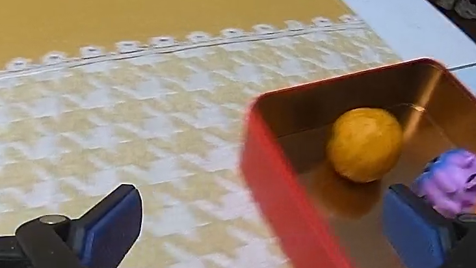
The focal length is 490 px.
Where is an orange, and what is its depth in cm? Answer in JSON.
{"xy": [363, 149], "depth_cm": 33.1}
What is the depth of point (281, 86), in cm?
44.5
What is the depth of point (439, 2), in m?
2.192
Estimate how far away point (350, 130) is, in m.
0.337
